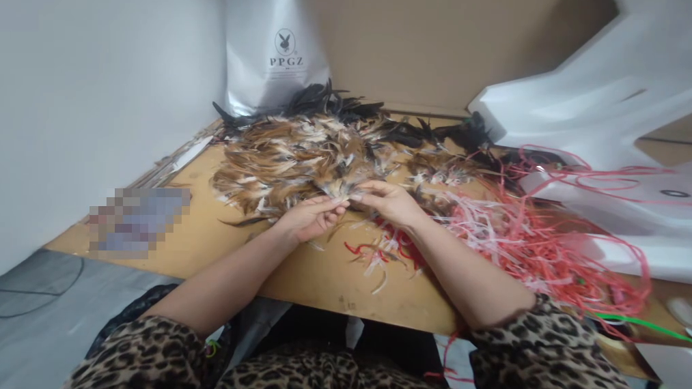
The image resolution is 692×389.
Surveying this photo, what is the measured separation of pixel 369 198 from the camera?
1.099 ft

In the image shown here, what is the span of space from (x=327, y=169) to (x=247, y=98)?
0.384 m

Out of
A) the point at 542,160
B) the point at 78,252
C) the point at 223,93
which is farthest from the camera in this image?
the point at 542,160

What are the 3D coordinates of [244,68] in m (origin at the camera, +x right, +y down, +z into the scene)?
(-0.242, -0.405, 0.463)

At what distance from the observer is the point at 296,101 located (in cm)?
52.8

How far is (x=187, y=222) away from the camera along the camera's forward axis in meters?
0.382

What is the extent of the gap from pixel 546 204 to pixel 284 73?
0.685m

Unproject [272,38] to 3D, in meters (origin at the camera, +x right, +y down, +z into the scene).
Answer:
(-0.152, -0.438, 0.412)

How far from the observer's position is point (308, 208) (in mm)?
320

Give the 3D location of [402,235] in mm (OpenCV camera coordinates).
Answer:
(92, 92, 400)

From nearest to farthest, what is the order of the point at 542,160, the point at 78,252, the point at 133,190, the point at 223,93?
1. the point at 78,252
2. the point at 133,190
3. the point at 223,93
4. the point at 542,160

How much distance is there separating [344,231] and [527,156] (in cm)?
53.1

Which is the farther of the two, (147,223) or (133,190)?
(133,190)

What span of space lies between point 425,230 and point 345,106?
0.505 m

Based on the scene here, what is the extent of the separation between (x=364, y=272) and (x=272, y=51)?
61.0 centimetres

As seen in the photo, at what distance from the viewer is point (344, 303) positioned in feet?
1.042

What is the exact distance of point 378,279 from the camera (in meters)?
0.349

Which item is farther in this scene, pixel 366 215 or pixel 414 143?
pixel 414 143

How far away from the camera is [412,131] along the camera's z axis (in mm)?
656

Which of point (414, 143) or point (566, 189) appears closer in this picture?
point (566, 189)

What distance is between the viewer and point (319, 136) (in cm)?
41.1

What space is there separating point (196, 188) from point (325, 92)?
44.6cm

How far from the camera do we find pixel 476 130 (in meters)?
0.696
